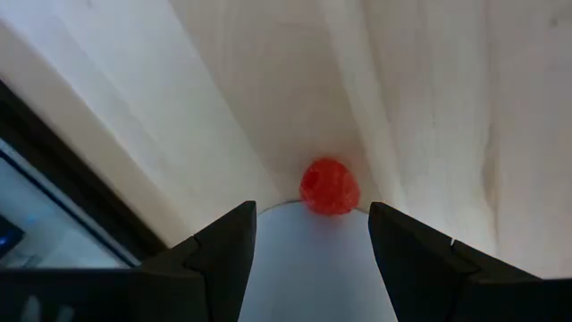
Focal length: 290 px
Measure the small round bright red berry at (330,187) to the white plant pot at (307,259), straight line. I need it in centimetres. Return JSON. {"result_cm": 3.2}
How wide does the hand have to open to take the small round bright red berry at (330,187) (centimetres)? Return JSON. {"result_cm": 2.6}
